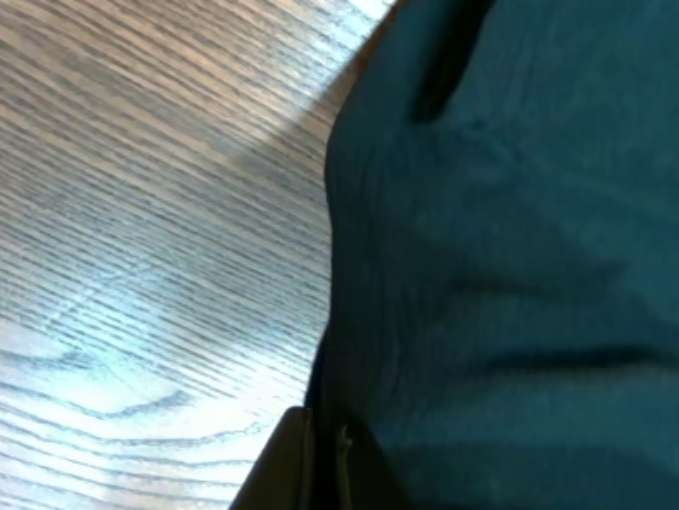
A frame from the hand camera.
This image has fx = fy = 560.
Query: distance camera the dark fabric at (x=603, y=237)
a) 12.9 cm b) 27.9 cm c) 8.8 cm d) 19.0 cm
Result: d
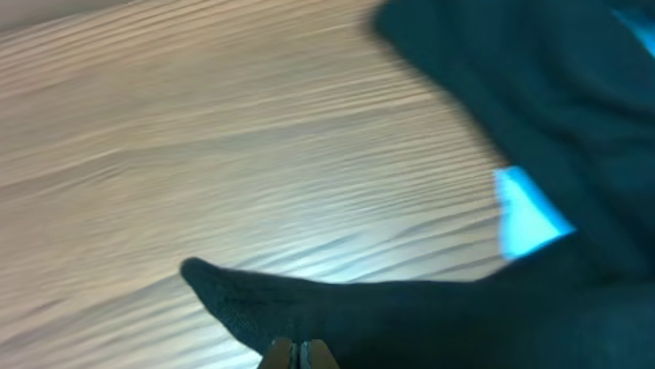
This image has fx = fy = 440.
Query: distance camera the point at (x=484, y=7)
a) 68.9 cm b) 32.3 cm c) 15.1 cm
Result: b
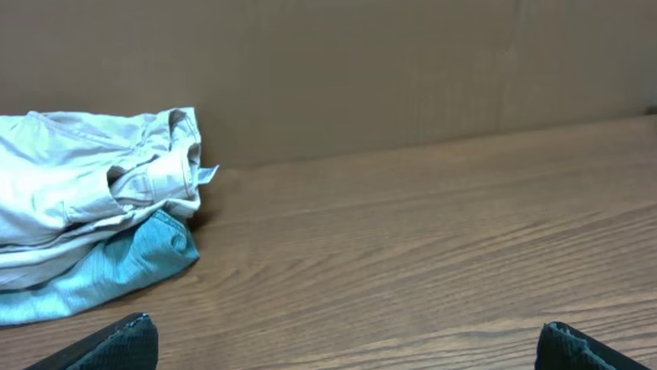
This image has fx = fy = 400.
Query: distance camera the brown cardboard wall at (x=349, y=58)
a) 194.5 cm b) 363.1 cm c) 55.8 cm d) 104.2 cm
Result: c
